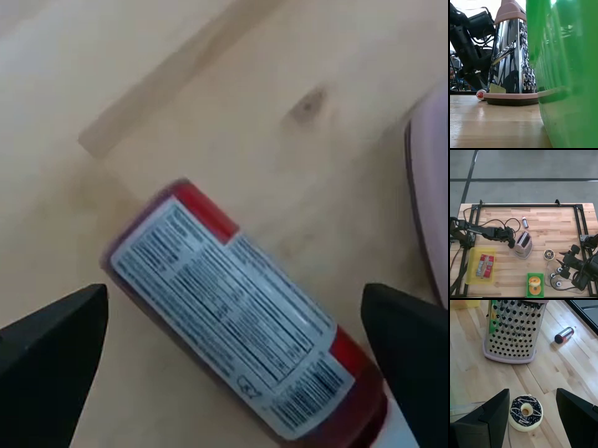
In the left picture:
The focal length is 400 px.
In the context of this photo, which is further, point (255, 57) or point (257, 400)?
point (255, 57)

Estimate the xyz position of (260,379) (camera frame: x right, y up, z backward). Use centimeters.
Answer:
(0.9, -3.8, -9.9)

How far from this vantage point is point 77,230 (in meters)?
0.13

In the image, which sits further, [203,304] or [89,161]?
[89,161]

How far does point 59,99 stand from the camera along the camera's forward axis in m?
0.13

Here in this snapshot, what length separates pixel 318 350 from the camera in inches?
3.95

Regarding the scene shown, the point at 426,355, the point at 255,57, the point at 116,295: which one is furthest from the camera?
the point at 255,57

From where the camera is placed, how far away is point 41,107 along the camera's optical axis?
131 millimetres

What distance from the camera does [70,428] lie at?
0.269ft

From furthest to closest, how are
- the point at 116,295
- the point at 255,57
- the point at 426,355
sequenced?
1. the point at 255,57
2. the point at 116,295
3. the point at 426,355

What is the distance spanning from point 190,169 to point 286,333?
0.06 meters

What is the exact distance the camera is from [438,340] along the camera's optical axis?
0.263ft

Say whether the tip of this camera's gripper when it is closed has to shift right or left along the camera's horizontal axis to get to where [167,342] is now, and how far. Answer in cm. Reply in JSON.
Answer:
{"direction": "left", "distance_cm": 2.2}

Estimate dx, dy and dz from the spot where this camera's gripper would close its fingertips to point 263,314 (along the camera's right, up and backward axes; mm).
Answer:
(6, -2, 10)

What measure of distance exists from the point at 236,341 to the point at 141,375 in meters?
0.04

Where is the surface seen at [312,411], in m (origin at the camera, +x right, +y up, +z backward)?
(0.021, -0.046, -0.099)

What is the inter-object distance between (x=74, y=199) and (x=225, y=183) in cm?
4.9

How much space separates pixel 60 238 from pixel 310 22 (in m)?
0.12

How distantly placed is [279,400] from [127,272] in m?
0.05

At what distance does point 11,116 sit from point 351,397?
0.430ft

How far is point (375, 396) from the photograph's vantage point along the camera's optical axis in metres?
0.10

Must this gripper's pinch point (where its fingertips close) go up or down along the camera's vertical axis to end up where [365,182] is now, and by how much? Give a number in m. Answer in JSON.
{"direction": "up", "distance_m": 0.035}

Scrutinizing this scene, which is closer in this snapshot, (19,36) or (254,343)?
(254,343)

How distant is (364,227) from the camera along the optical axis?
141mm

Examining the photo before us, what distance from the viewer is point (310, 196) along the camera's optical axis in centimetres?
14.0

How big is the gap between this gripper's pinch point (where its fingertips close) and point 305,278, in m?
0.03

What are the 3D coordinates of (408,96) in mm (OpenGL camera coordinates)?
(68, 47, -152)
